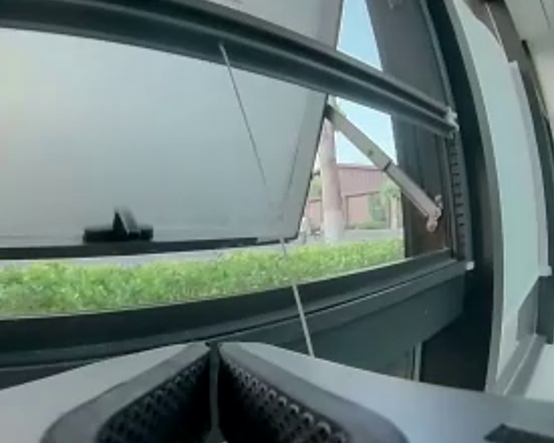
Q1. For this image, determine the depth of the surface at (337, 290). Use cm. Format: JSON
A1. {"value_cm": 25.8}

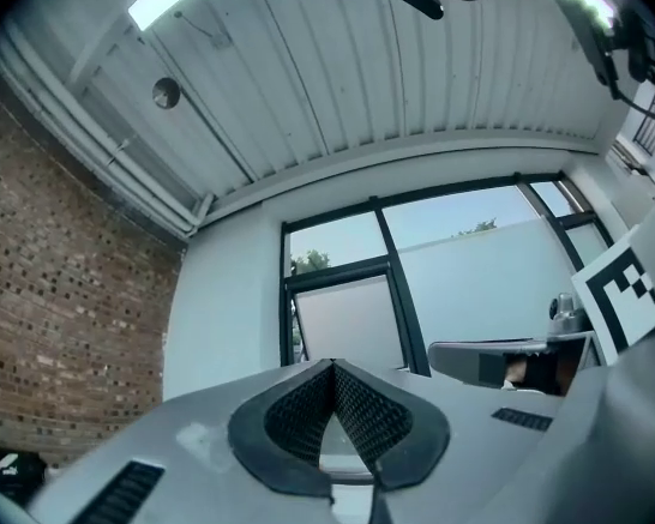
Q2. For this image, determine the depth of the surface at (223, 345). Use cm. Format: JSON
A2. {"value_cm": 106.4}

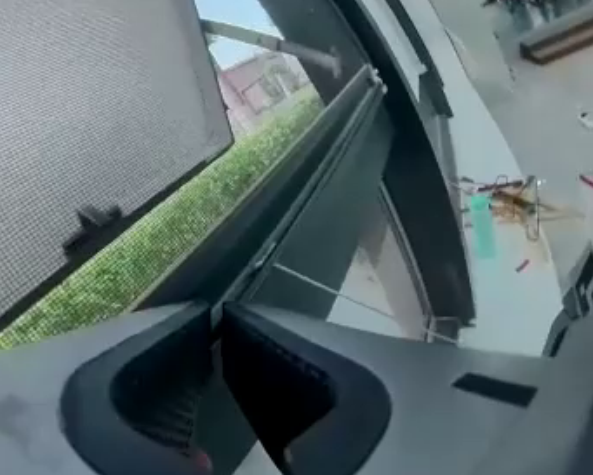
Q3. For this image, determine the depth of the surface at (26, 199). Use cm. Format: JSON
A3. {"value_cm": 24.9}

